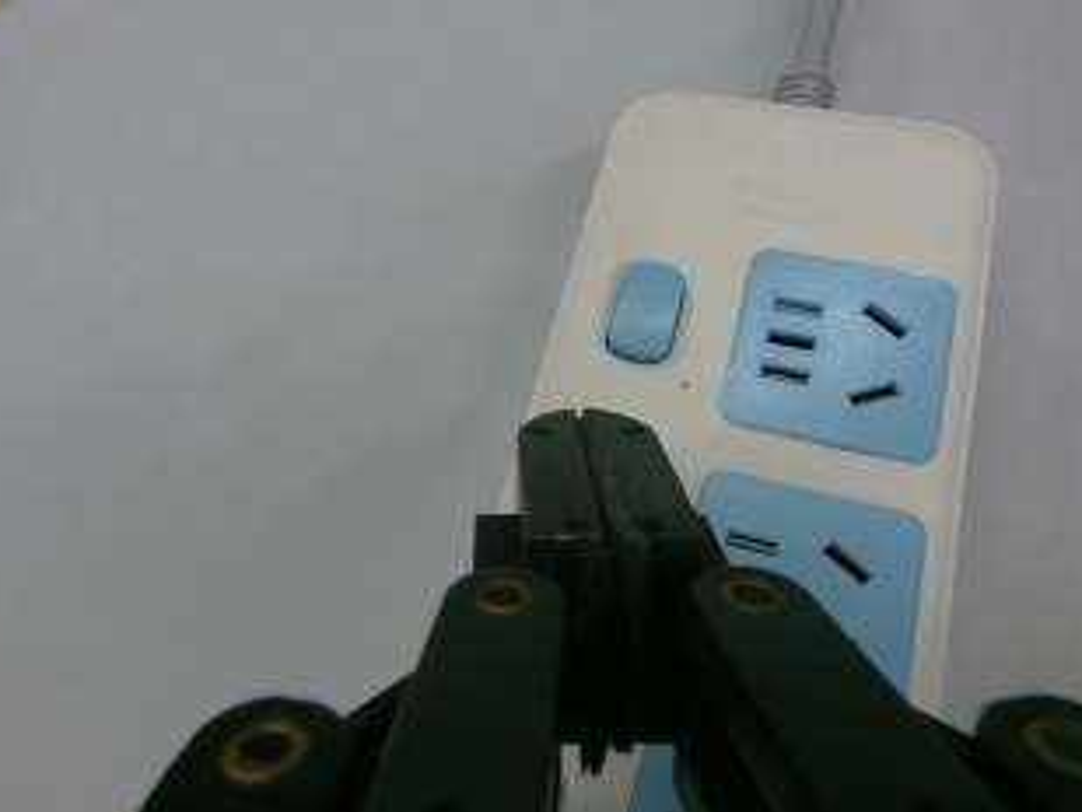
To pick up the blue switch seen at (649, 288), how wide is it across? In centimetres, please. That'd be about 1.2 centimetres.
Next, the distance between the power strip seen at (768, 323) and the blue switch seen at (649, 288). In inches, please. They're about 0.8 inches apart.
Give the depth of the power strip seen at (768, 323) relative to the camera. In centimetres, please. Around 13.1 centimetres.
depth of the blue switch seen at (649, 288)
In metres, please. About 0.135 metres.
